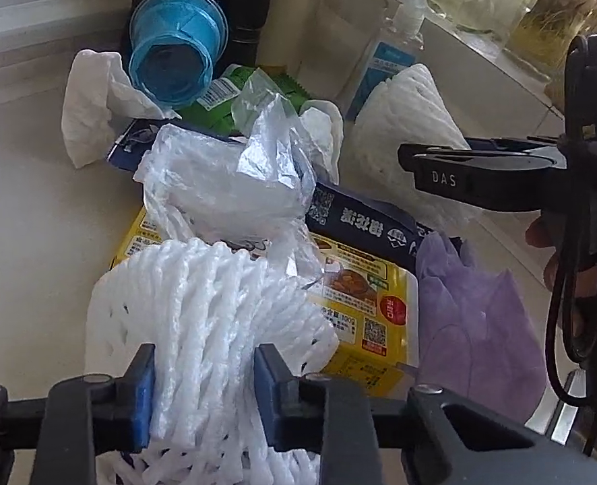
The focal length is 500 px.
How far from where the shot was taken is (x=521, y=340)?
10.28 inches

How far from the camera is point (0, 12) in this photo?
0.277 meters

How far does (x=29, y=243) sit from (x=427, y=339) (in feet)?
0.745

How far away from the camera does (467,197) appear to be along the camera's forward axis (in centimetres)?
24.9

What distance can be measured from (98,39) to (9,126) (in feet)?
0.370

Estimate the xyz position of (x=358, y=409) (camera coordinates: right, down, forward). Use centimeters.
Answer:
(1.2, 3.0, 8.8)

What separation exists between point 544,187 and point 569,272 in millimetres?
44

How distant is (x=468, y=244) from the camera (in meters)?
0.374

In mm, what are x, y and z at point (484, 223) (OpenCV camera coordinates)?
(168, -16, 426)

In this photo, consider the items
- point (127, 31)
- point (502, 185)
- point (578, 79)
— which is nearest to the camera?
point (578, 79)

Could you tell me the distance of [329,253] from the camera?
282mm

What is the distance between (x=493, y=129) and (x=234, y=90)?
233 mm

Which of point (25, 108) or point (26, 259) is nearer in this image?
point (26, 259)

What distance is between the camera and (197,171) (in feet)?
0.705

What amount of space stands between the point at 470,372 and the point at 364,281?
0.079m

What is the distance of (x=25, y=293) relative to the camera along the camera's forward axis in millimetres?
221

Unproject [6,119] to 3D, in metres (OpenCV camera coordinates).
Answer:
(-0.199, -0.087, 0.294)

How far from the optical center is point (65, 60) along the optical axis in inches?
13.41

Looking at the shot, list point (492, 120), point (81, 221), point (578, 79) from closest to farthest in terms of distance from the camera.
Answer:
point (578, 79) → point (81, 221) → point (492, 120)

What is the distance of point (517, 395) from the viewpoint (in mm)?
242

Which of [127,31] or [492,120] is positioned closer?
[127,31]

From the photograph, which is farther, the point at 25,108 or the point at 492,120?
the point at 492,120

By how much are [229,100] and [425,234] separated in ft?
0.526
